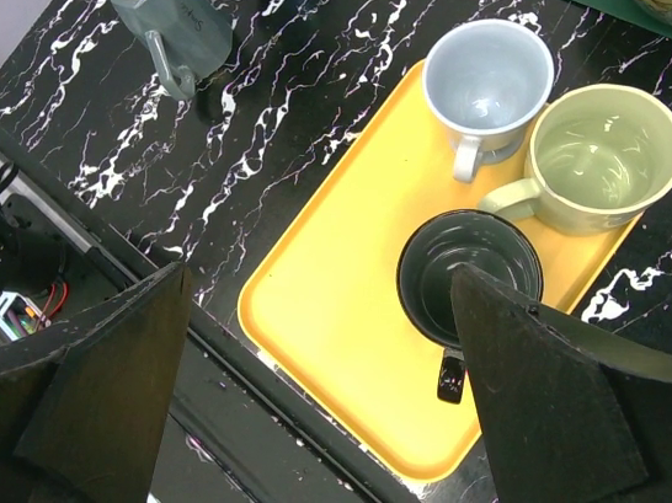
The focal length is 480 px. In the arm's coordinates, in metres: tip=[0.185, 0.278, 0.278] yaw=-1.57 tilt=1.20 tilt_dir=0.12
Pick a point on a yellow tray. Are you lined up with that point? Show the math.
Yellow tray: at (319, 306)
Spot straight below the gripper: (404, 322)
Offset right in the image ≈ -0.083 m
Offset up in the image ≈ 0.022 m
Image right, in the arm's axes = (cos(yaw), sin(yaw)) = (cos(-1.57), sin(-1.57)) = (0.001, -1.000)
Image up, in the arm's axes = (-sin(yaw), cos(yaw)) = (1.000, 0.001)
Move = offset right * image right + offset up * image up = -0.083 * (0.001, -1.000) + 0.022 * (1.000, 0.001) = (0.022, 0.083) m
Goal = tip + move = (0.185, 0.278) + (0.022, 0.083) = (0.207, 0.361) m
Distance to move = sqrt(0.022^2 + 0.083^2) = 0.086 m
Lined up (within 0.02 m)? 0.086 >= 0.02, so no
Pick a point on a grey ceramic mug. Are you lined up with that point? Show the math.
Grey ceramic mug: at (186, 35)
Spot straight below the gripper: (404, 322)
Offset right in the image ≈ -0.192 m
Offset up in the image ≈ 0.271 m
Image right, in the arm's axes = (cos(yaw), sin(yaw)) = (cos(-1.57), sin(-1.57)) = (0.001, -1.000)
Image up, in the arm's axes = (-sin(yaw), cos(yaw)) = (1.000, 0.001)
Move = offset right * image right + offset up * image up = -0.192 * (0.001, -1.000) + 0.271 * (1.000, 0.001) = (0.271, 0.192) m
Goal = tip + move = (0.185, 0.278) + (0.271, 0.192) = (0.456, 0.470) m
Distance to move = sqrt(0.271^2 + 0.192^2) = 0.332 m
Lined up (within 0.02 m)? 0.332 >= 0.02, so no
